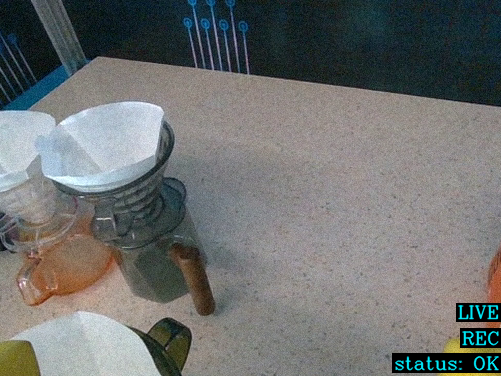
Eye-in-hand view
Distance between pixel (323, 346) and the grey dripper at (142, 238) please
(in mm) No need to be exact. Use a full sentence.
The vector from pixel (323, 346) to the grey dripper at (142, 238) has a length of 192 millimetres.
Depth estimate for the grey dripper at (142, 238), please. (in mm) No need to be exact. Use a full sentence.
The grey dripper at (142, 238) appears at a camera distance of 342 millimetres.
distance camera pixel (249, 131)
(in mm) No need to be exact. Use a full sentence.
Pixel (249, 131) is at a depth of 614 millimetres.
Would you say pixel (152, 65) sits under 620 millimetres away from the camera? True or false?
False.
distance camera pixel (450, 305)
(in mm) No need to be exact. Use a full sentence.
From the viewpoint of this photo, pixel (450, 305) is 382 millimetres away.
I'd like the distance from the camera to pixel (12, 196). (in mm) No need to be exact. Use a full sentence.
The camera depth at pixel (12, 196) is 335 millimetres.
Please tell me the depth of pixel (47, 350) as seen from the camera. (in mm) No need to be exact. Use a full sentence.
Pixel (47, 350) lies at roughly 190 millimetres from the camera.
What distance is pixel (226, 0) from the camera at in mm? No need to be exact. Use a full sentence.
In this image, the depth of pixel (226, 0) is roughly 665 millimetres.
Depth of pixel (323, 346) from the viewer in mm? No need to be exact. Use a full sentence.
Pixel (323, 346) has a depth from the camera of 367 millimetres.
